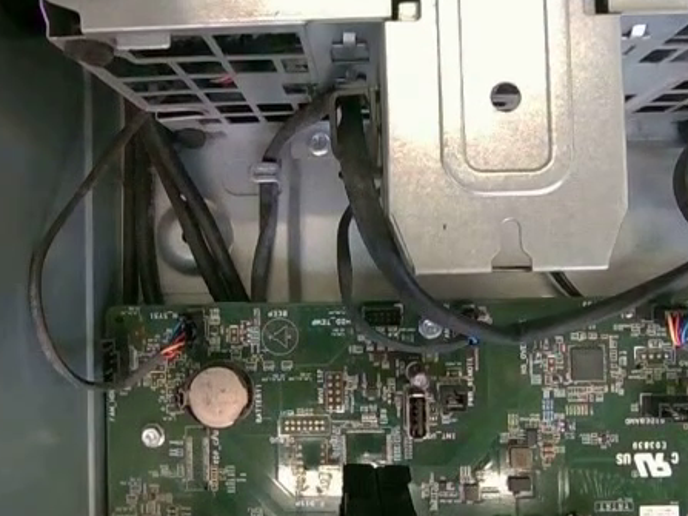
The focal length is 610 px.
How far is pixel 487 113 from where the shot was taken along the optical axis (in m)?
0.124

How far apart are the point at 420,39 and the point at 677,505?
0.175 m

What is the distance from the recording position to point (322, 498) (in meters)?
0.204

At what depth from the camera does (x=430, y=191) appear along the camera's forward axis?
124 millimetres

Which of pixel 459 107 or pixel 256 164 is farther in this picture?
pixel 256 164

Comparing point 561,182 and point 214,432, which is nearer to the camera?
point 561,182

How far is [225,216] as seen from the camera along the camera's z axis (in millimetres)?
224

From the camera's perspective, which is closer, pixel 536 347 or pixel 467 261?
pixel 467 261

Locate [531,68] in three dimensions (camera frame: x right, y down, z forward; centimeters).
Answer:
(3.8, -3.8, 12.4)

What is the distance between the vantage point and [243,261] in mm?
223

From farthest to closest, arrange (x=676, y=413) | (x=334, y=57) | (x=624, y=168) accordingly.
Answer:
(x=676, y=413) → (x=334, y=57) → (x=624, y=168)

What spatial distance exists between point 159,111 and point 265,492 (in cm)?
13.0

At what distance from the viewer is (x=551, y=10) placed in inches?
4.87

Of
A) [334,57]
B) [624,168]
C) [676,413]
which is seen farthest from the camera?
[676,413]

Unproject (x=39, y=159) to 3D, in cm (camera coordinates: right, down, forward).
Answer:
(-8.7, -2.8, 17.2)

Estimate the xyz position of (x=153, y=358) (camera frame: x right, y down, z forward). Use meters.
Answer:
(-0.059, 0.031, 0.188)

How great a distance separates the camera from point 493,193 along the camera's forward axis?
0.123m

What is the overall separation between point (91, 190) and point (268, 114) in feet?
0.210

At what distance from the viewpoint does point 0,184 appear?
0.153m

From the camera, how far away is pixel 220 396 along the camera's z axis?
0.655 feet

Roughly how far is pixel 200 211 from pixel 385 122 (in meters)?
0.108

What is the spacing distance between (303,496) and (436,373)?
0.060 m

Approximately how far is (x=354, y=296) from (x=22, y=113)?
0.378 feet
